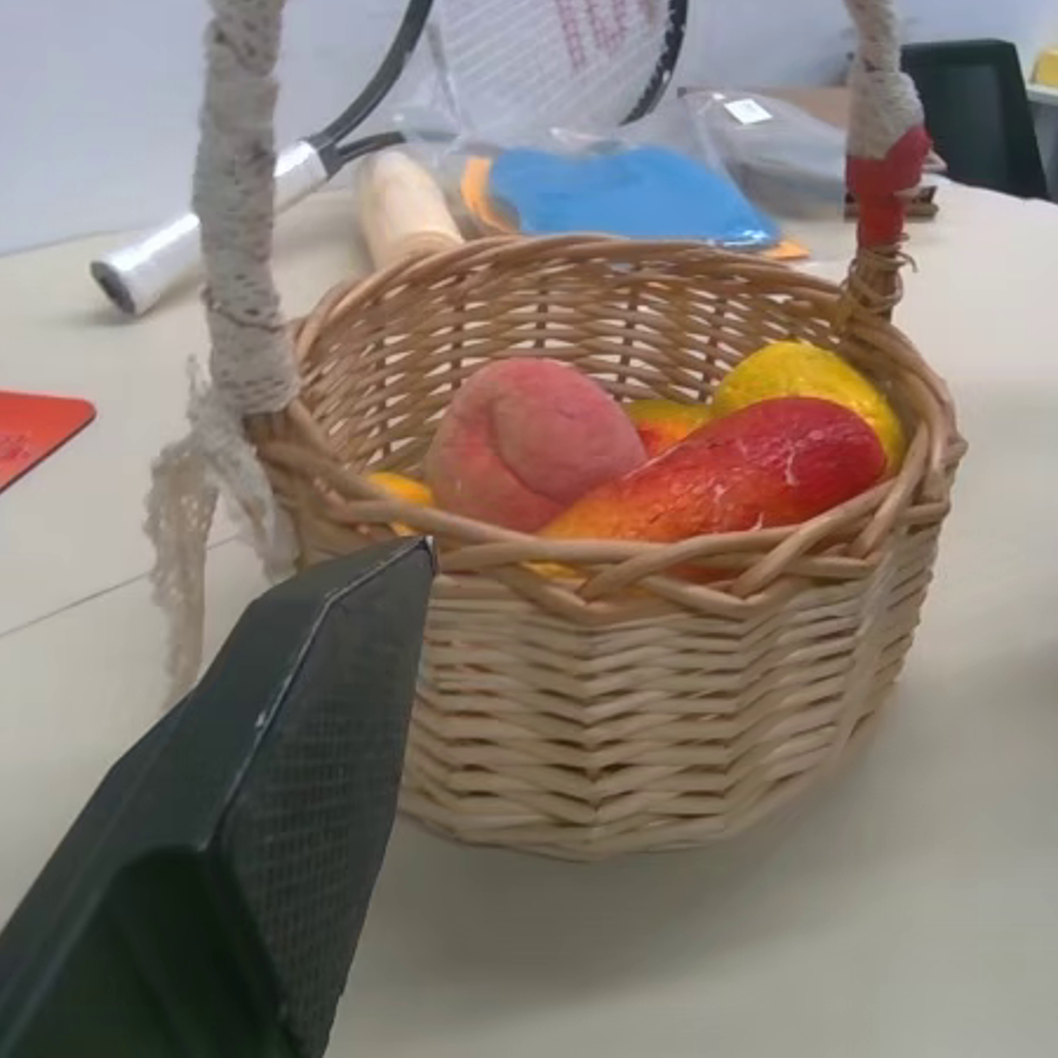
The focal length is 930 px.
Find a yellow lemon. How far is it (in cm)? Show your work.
Location: (786, 365)
Edge pixels: (731, 370), (899, 424)
Apparent size = √((899 − 731)² + (424 − 370)²) = 176 px
Actual size ≈ 5.3 cm
Depth = focal length × actual size / apparent size = 930 × 5.3 / 176 = 28.0 cm
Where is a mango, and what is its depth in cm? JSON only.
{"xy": [781, 459], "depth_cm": 23.9}
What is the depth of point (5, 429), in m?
0.424
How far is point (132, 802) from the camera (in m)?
0.058
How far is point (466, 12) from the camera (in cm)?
70.4
